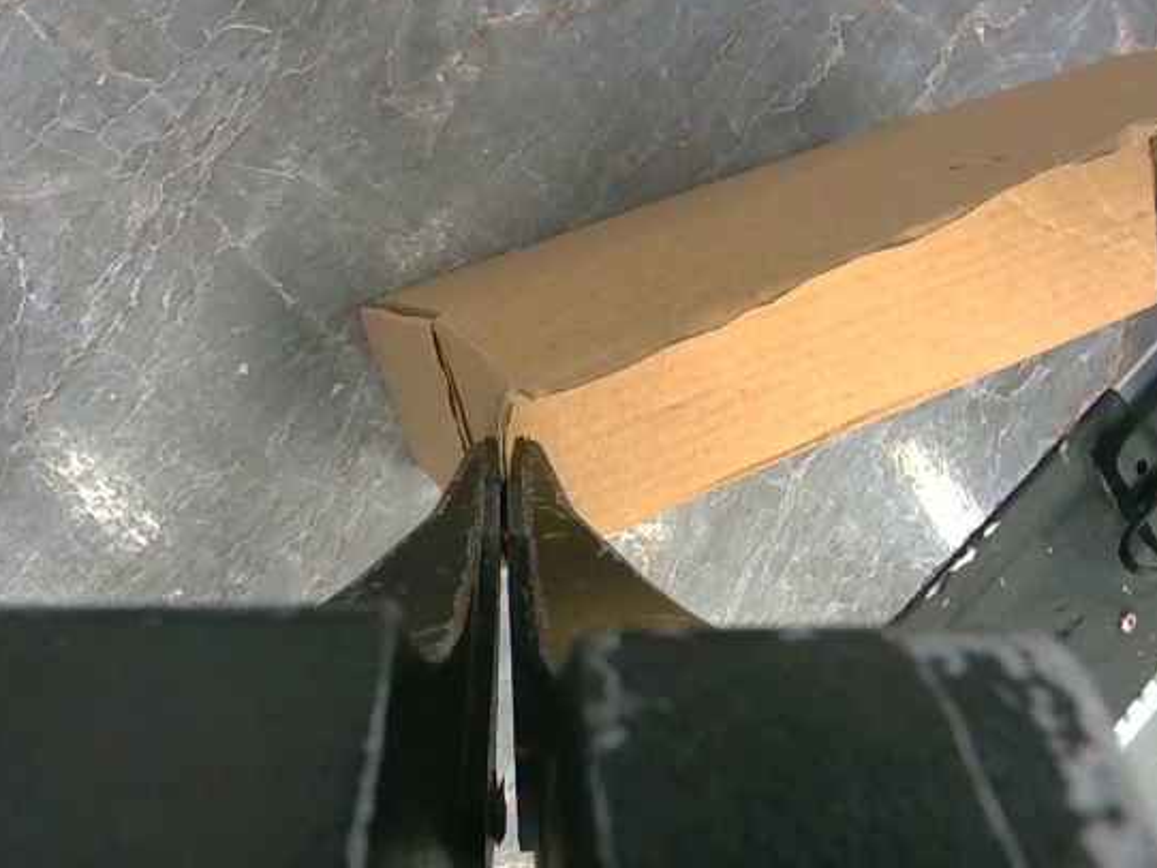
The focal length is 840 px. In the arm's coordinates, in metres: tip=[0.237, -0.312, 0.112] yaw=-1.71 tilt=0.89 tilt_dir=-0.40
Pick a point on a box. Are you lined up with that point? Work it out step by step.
Box: pixel (512, 349)
Where the gripper would land if it went straight down: (429, 429)
Gap right in the picture: about -0.003 m
Gap up in the picture: about 0.021 m
Picture right, in the arm's axes = (cos(yaw), sin(yaw)) = (cos(-1.71), sin(-1.71)) = (-0.139, -0.990)
Picture up, in the arm's axes = (-sin(yaw), cos(yaw)) = (0.990, -0.139)
Move = gap right * picture right + gap up * picture up = -0.003 * (-0.139, -0.990) + 0.021 * (0.990, -0.139) = (0.021, 0.000) m
New position = tip + move = (0.237, -0.312) + (0.021, 0.000) = (0.258, -0.312) m
Distance to move = sqrt(0.021^2 + 0.000^2) = 0.021 m
Lined up (within 0.02 m)? 0.021 >= 0.02, so no
